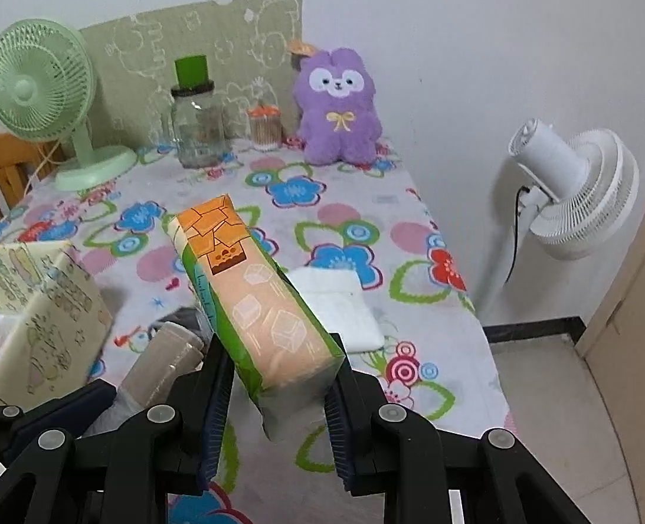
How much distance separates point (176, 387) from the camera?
0.09 meters

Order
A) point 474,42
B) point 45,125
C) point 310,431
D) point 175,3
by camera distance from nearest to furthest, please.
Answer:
point 310,431 < point 45,125 < point 175,3 < point 474,42

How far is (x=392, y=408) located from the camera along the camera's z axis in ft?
0.27

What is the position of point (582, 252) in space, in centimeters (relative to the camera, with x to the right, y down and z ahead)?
(48.3, -1.4, 54.3)

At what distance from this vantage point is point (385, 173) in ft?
1.79

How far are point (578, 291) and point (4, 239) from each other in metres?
1.54

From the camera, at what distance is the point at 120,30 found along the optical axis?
0.51 metres

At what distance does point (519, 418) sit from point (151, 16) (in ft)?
4.61

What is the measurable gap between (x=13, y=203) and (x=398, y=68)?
3.141 ft

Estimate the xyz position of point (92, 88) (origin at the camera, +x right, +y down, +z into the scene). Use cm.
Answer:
(-34.2, -26.7, 42.5)

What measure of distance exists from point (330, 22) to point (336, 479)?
66.2 cm

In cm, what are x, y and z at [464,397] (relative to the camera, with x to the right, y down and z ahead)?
(11.3, 10.4, 25.5)

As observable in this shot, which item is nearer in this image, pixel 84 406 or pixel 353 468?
pixel 353 468

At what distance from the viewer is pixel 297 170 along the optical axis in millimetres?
551

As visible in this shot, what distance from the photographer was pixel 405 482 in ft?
0.19

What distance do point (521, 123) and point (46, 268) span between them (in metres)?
0.86

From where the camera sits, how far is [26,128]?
402mm

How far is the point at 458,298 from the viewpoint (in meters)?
0.34

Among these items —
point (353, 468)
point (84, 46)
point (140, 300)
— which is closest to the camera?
point (353, 468)

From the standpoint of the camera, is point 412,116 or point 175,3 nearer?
point 175,3

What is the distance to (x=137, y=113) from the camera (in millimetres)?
619

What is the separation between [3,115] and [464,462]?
2.222 feet

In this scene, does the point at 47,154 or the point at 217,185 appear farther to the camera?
the point at 47,154
